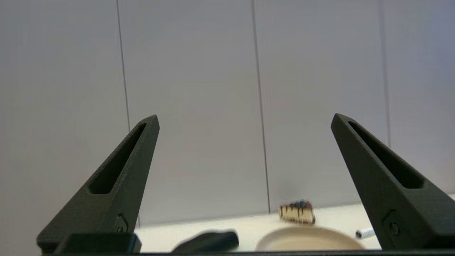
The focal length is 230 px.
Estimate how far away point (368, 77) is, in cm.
68.0
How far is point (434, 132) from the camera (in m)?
0.71
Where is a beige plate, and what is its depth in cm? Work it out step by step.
Pixel: (302, 238)
Edges: (261, 239), (351, 238)
Apparent size = sqrt((351 - 261)**2 + (239 - 238)**2) = 90 px
True size ~ 18.8 cm
Distance from the camera = focal length * true size / apparent size = 230 * 18.8 / 90 = 48.0 cm
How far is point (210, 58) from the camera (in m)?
0.65
